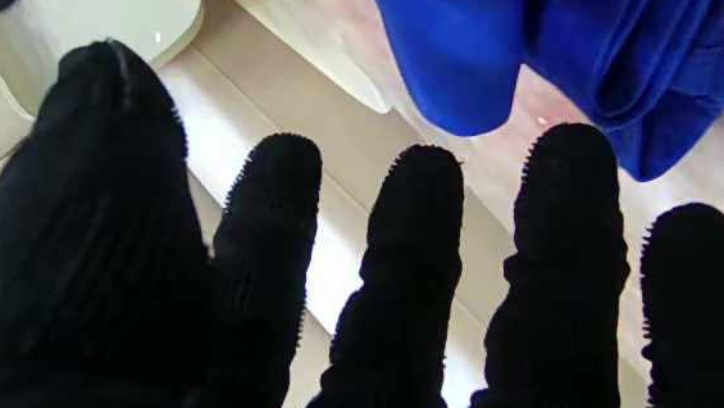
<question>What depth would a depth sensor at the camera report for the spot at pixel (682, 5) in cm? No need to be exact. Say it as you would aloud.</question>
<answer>nineteen centimetres</answer>
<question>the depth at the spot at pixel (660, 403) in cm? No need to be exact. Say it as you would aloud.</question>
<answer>eleven centimetres</answer>
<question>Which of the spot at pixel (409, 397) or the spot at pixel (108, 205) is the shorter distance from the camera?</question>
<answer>the spot at pixel (108, 205)</answer>
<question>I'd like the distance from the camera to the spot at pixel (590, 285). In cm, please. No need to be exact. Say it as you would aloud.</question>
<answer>twelve centimetres</answer>
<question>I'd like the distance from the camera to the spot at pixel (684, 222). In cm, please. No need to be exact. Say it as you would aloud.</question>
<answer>twelve centimetres</answer>
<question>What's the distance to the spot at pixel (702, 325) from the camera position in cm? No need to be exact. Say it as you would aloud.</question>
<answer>eleven centimetres</answer>
